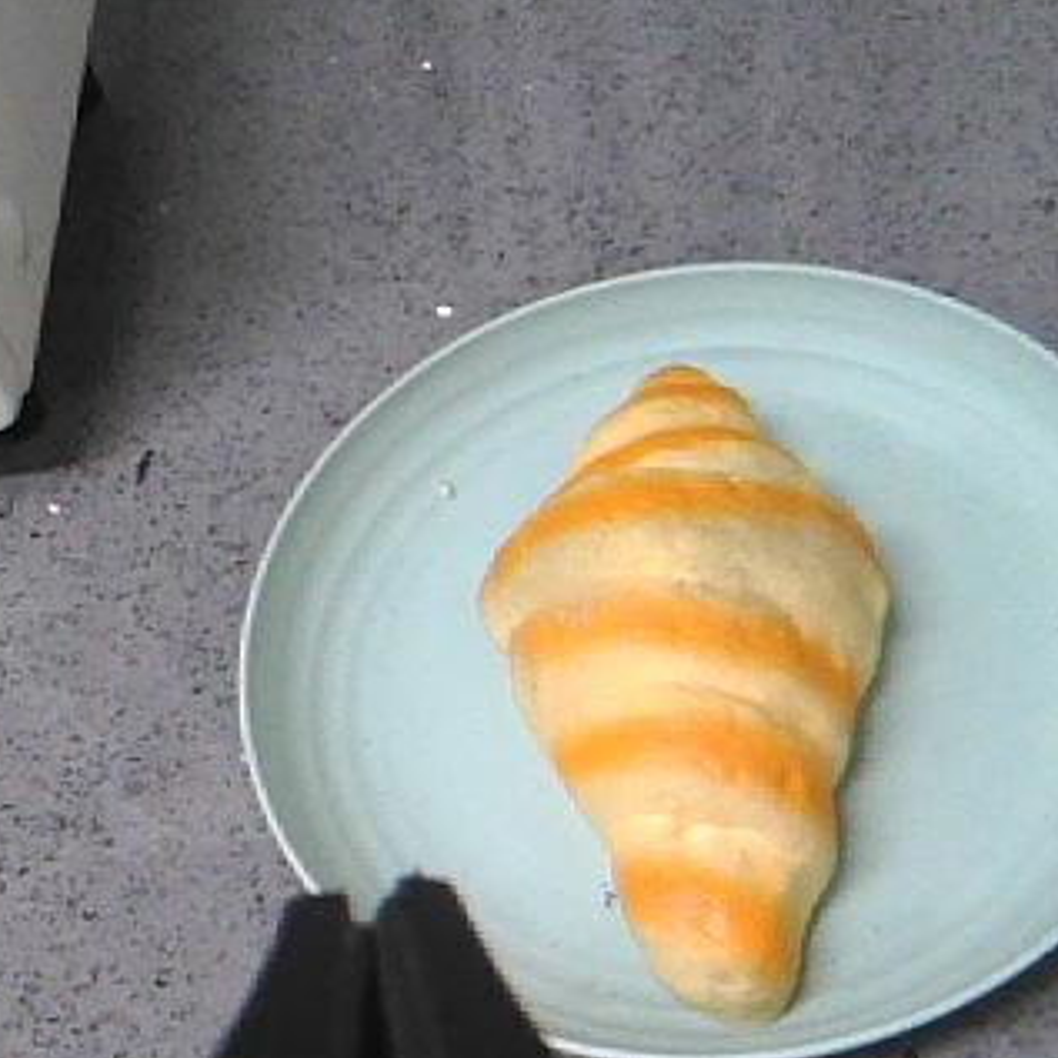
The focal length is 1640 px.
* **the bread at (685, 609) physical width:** 7.4 cm
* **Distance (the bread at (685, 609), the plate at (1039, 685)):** 8.0 cm
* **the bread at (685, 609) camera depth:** 32.1 cm
